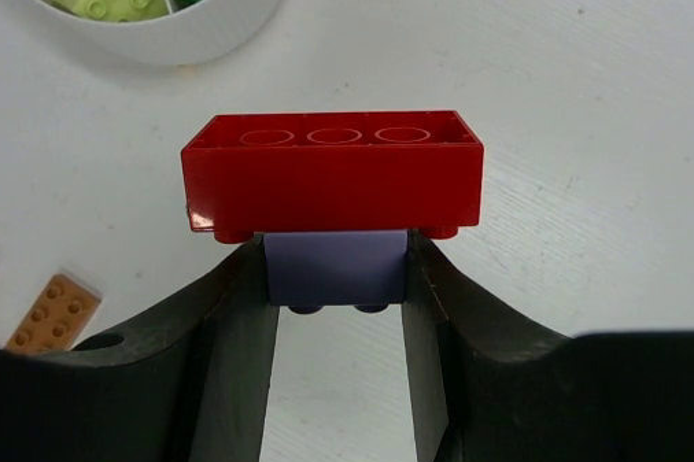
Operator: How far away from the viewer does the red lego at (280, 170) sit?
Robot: About 12 cm.
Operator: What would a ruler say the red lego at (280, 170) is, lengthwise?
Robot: Roughly 6 cm.
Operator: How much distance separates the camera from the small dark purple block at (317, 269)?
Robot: It's 12 cm away.
